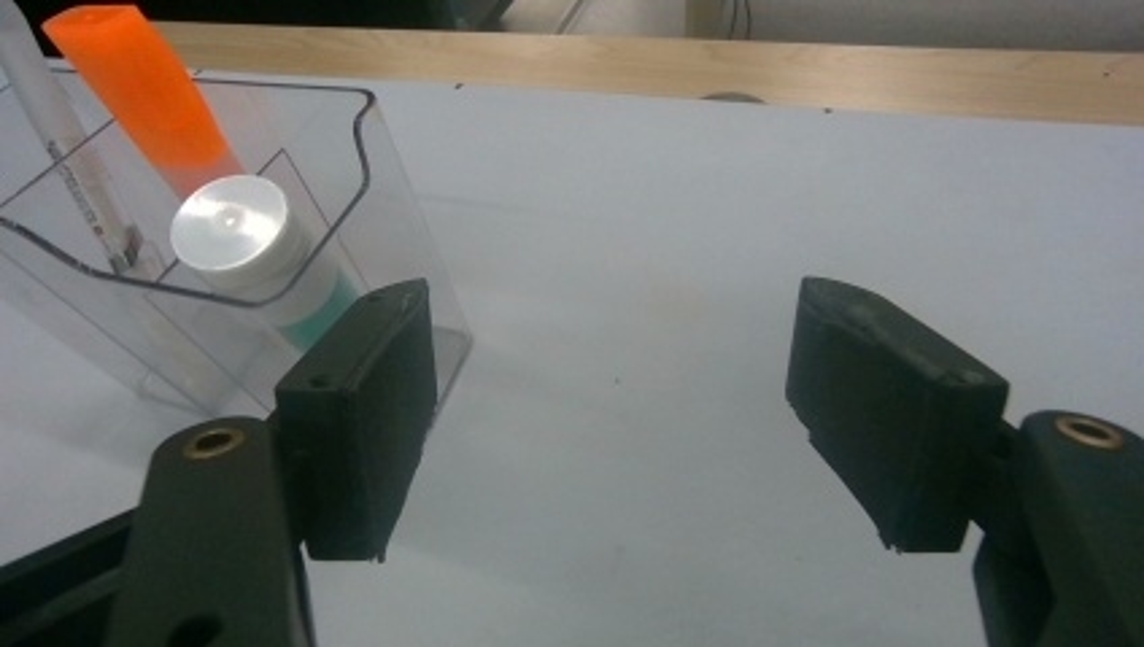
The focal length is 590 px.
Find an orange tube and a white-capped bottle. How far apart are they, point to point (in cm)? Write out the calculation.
Orange tube: at (144, 93), depth: about 14.9 cm
White-capped bottle: at (241, 235), depth: about 12.8 cm
Gap in the image plane: about 5.5 cm
Depth gap = 14.9 - 12.8 = 2.1 cm
Distance = sqrt(gap in the image plane^2 + depth gap^2) = sqrt(5.5^2 + 2.1^2) = 5.9 cm
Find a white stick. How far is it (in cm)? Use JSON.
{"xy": [63, 133], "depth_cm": 17.9}
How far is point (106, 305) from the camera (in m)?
0.155
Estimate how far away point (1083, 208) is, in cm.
23.0
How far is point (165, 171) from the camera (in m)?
0.168
